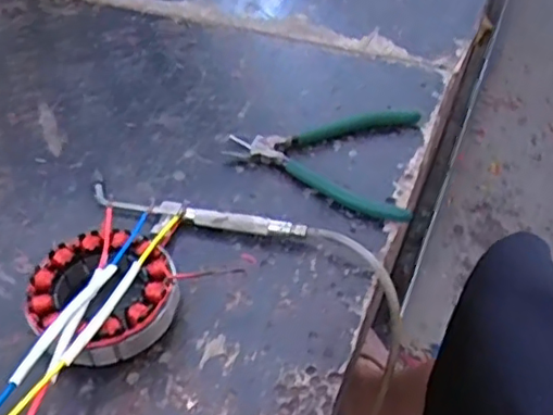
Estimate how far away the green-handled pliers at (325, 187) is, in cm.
53.8
